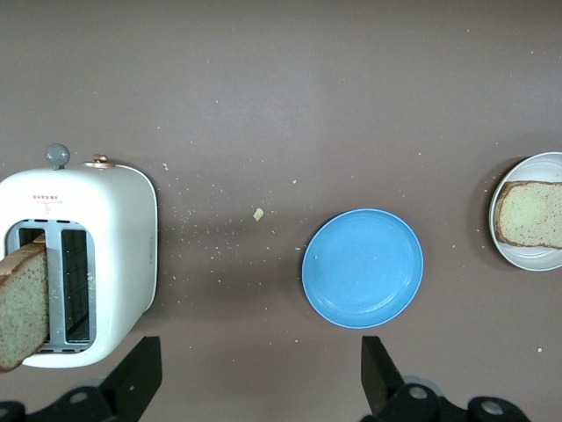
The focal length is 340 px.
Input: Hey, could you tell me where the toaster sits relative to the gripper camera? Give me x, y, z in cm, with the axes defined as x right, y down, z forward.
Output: [-19.8, -0.3, 35.3]
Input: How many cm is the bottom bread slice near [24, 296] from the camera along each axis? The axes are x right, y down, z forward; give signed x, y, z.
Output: [-25.5, 8.1, 33.1]
